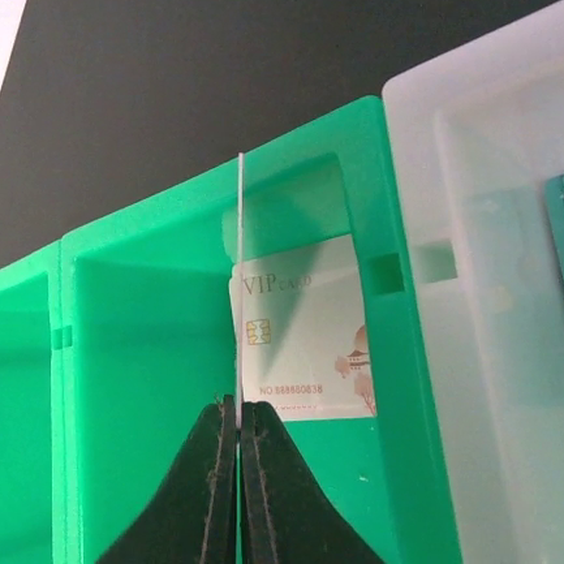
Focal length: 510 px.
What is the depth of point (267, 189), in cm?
11.7
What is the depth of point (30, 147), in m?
0.391
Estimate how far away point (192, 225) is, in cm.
14.1
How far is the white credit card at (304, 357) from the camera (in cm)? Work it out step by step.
Actual size ≈ 5.8 cm
Edges: (290, 250), (312, 418)
Size in the image = sqrt((312 - 290)^2 + (418 - 250)^2) = 169 px
Depth = focal length * actual size / size in the image = 510 * 5.8 / 169 = 17.5 cm
